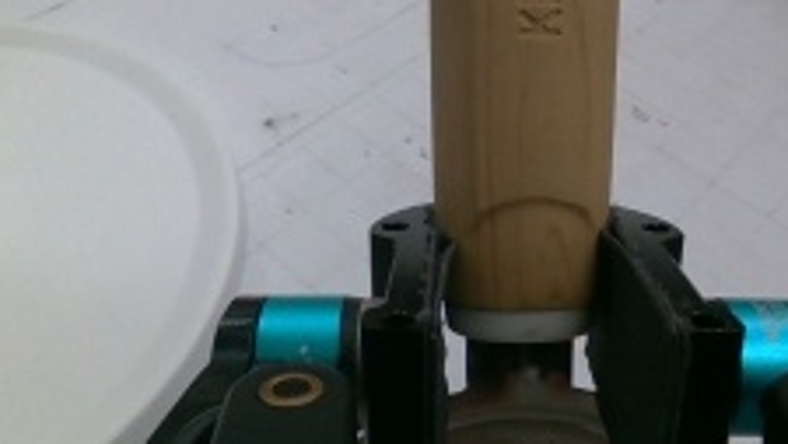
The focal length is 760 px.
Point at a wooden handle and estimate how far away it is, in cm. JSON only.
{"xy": [520, 40], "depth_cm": 9.2}
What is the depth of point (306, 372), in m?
0.071
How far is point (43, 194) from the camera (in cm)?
24.4
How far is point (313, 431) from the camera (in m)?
0.062
